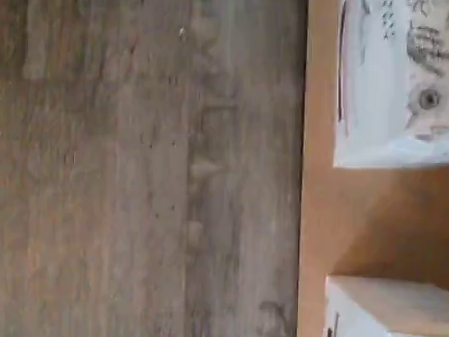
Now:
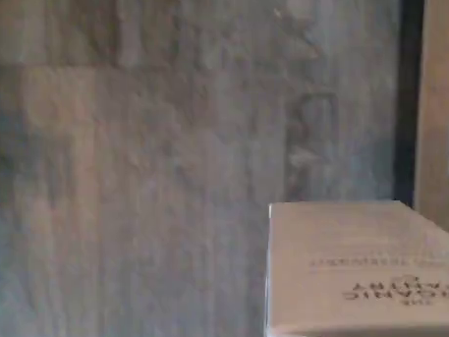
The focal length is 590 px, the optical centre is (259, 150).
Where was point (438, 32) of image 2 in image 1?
[317, 35]
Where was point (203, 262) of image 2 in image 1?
[99, 275]
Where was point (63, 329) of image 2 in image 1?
out of view
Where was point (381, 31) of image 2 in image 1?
[278, 50]
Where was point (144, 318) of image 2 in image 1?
[34, 335]
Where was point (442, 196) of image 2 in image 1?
[326, 189]
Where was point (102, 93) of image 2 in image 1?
[6, 102]
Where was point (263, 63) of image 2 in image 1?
[166, 76]
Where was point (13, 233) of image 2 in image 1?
out of view
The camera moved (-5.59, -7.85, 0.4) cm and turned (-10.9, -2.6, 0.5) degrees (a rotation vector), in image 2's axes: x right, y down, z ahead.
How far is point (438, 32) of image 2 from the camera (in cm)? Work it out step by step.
In image 1: (317, 35)
Lens distortion: small
Without the rotation = (317, 35) rotated by (10.9, 2.6, -0.5) degrees = (347, -89)
Shift in y = -89 - 32 = -121 px
Pixels from centre = -89 - 150 = -239 px
Depth = (focal length * move down - pixels from centre * move ahead) / shift = (590 * (-7.85) - (-239) * 0.4) / (-121) = (-4631.5 - (-95.6)) / (-121) = -4535.9 / (-121) = 37.5 cm
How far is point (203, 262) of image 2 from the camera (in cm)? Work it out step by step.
In image 1: (99, 275)
Lens distortion: small
Without the rotation = (99, 275) rotated by (10.9, 2.6, -0.5) degrees = (131, 161)
Shift in y = 161 - 262 = -101 px
Pixels from centre = 161 - 150 = 11 px
Depth = (focal length * move down - pixels from centre * move ahead) / shift = (590 * (-7.85) - 11 * 0.4) / (-101) = (-4631.5 - 4.4) / (-101) = -4635.9 / (-101) = 45.9 cm
